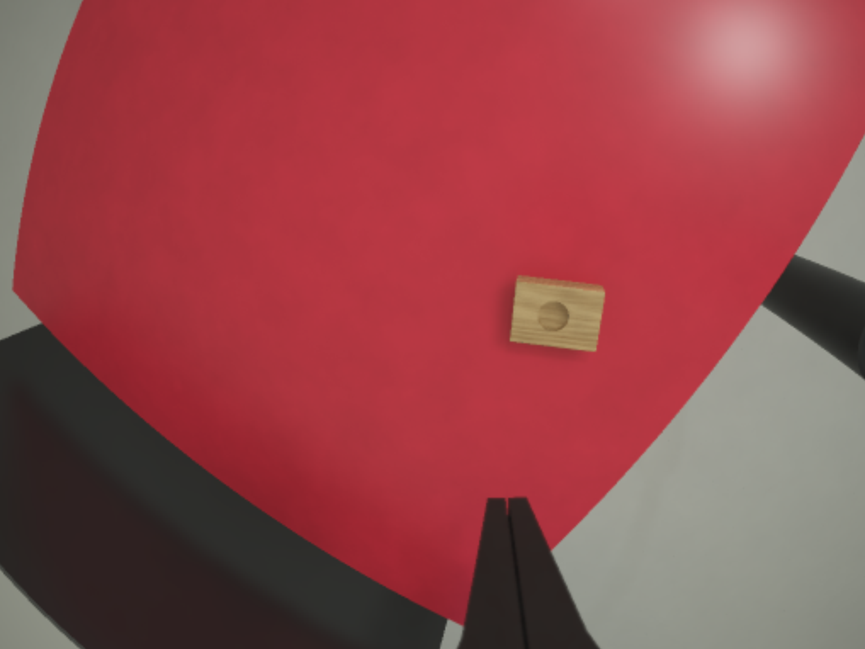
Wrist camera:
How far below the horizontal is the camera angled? Approximately 68°.
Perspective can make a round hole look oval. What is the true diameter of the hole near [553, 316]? Approximately 2.6 cm.
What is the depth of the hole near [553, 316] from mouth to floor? Approximately 1.0 cm.
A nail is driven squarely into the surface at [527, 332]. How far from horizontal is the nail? Approximately 90°.
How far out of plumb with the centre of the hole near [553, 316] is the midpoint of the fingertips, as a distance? Approximately 1.7 cm.
